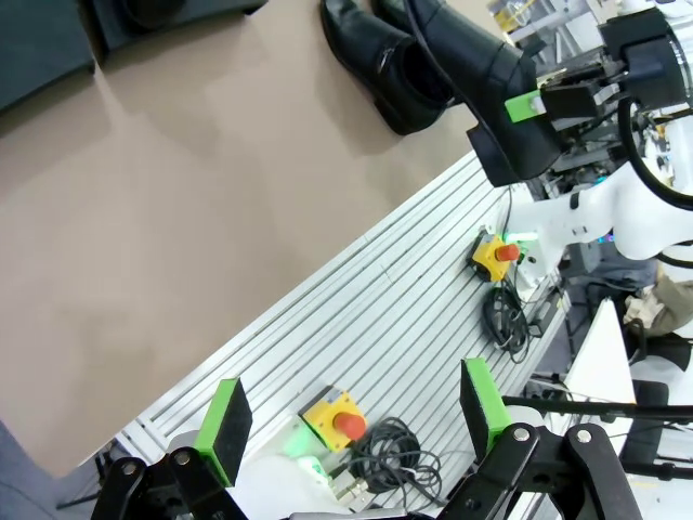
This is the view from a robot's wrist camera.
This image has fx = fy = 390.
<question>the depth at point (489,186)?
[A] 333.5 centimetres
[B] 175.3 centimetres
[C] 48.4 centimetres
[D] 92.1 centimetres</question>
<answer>D</answer>
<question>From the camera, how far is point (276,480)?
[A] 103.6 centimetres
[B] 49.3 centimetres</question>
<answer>B</answer>
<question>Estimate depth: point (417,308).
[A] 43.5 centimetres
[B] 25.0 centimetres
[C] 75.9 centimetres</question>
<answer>C</answer>
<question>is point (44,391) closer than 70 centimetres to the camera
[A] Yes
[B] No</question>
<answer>A</answer>
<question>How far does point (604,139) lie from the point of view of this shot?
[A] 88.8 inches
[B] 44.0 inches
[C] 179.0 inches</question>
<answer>A</answer>
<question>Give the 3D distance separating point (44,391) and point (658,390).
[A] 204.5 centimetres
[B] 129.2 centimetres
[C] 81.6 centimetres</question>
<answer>A</answer>
